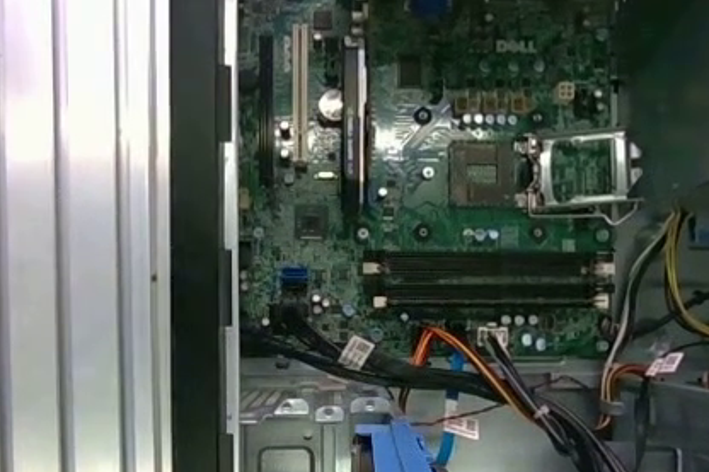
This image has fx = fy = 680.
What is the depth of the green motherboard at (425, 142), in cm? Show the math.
Actual size ≈ 19.6 cm
Opposite edges: (422, 322), (428, 19)
Size in pixels = √((428 − 422)² + (322 − 19)²) = 303 px
Depth = focal length × actual size ÷ size in pixels = 680 × 19.6 ÷ 303 = 44.0 cm
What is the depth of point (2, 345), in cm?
44.2
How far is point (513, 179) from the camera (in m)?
0.436
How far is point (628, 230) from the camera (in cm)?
45.1
